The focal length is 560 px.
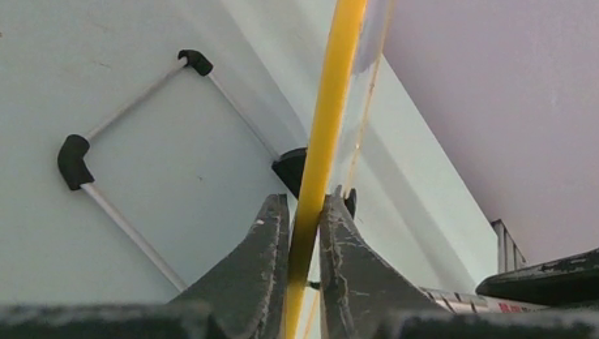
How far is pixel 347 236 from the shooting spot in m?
0.110

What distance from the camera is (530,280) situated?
0.194 meters

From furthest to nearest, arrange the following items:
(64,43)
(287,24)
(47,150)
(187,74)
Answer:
(287,24) > (187,74) > (64,43) > (47,150)

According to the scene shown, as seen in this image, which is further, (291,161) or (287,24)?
(287,24)

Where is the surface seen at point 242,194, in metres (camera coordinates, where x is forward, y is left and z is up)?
(0.354, 0.036, -0.015)

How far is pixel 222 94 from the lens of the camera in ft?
1.283

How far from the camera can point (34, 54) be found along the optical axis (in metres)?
0.270

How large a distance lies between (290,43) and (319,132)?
1.387ft

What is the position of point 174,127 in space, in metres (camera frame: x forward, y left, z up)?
(0.332, 0.073, 0.025)

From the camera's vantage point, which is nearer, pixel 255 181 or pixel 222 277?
pixel 222 277

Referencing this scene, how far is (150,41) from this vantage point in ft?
1.153

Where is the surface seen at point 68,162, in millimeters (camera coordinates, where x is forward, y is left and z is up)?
(250, 102, 4)

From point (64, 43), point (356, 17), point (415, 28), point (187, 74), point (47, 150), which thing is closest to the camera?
point (356, 17)

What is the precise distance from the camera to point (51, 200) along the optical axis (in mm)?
242

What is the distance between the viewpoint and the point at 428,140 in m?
0.771

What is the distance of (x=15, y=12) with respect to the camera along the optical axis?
0.272 m

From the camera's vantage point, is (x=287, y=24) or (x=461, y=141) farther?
(x=461, y=141)

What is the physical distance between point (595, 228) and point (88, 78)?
2.568ft

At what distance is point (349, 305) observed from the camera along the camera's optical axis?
78 mm

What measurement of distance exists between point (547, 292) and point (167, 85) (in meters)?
0.244

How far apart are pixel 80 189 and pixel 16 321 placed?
236mm

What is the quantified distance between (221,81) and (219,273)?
0.316 metres

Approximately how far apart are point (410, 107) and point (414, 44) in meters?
0.100
